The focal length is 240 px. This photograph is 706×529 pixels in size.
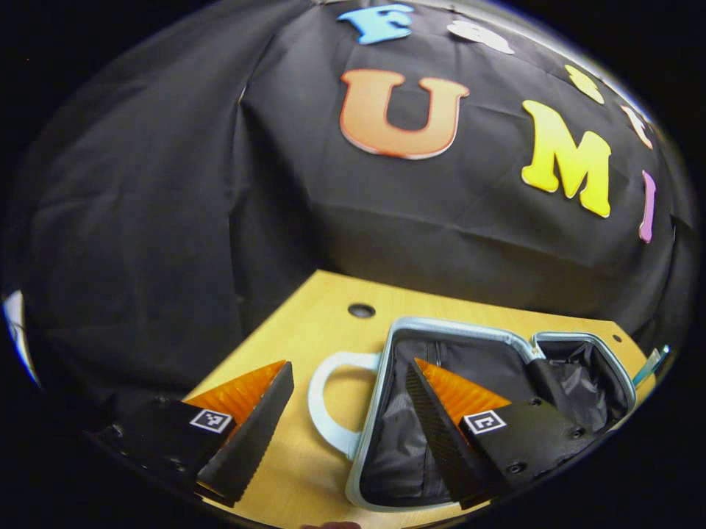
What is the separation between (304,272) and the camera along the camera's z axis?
0.561 meters

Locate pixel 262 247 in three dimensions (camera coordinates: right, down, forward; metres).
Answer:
(-0.215, -0.047, 0.527)

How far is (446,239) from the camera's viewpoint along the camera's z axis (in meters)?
0.471

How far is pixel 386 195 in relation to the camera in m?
0.466

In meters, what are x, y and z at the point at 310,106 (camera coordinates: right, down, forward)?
(-0.097, -0.401, 0.404)

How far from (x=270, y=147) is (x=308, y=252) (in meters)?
0.295

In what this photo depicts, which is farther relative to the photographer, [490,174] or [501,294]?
[501,294]

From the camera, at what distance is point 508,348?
262 mm

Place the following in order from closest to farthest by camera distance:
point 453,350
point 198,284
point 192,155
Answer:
point 453,350
point 192,155
point 198,284

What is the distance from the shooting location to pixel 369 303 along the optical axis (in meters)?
0.451

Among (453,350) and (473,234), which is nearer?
(453,350)

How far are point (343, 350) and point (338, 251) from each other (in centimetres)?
27.6

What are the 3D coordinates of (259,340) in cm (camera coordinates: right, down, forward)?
(-13.3, 12.2, 29.6)

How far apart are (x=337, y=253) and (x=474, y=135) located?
44.2cm

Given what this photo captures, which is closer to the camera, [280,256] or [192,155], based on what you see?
[192,155]

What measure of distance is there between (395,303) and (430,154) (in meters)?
0.364

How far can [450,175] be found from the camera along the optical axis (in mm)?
427

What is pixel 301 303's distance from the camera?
41.3cm

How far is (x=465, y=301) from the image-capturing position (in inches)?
19.66

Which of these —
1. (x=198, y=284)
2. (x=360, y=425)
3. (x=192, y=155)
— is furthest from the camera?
(x=198, y=284)

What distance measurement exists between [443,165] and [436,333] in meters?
0.375

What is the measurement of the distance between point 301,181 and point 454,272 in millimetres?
409

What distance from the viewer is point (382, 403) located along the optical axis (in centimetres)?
17.1
